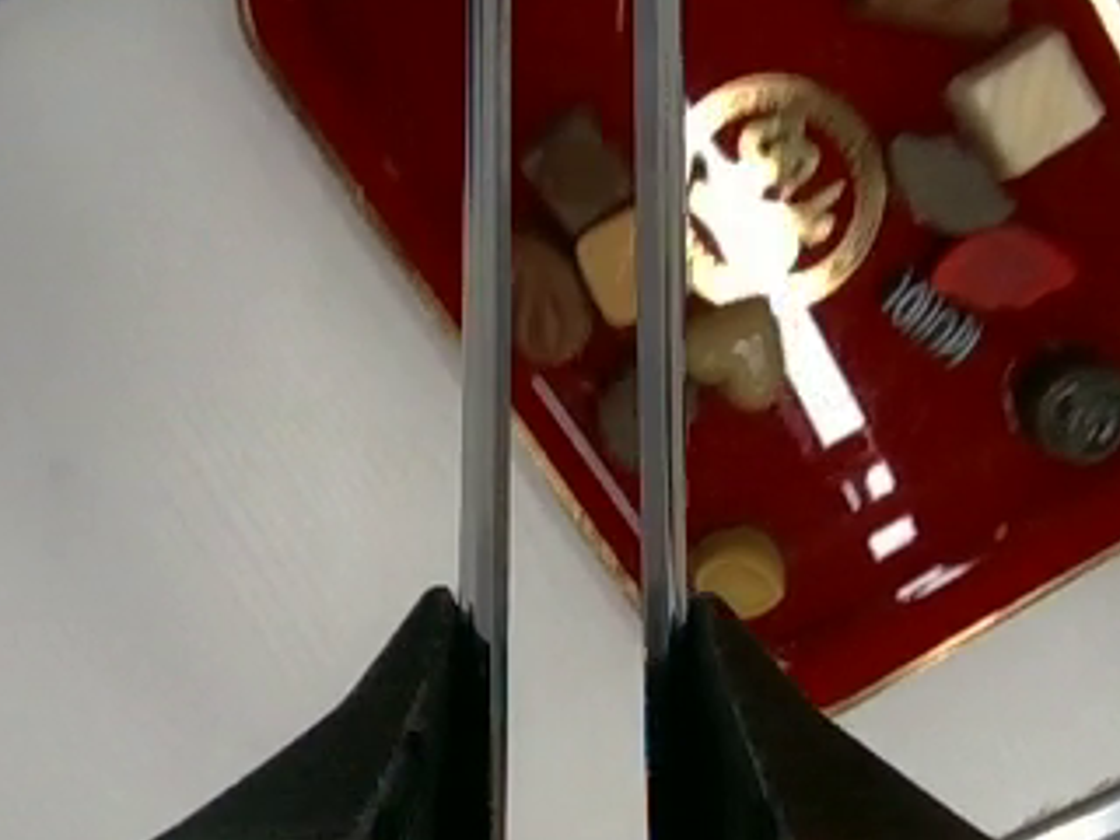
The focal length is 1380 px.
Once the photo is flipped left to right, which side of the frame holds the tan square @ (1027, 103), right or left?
left

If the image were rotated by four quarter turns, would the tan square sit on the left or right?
right

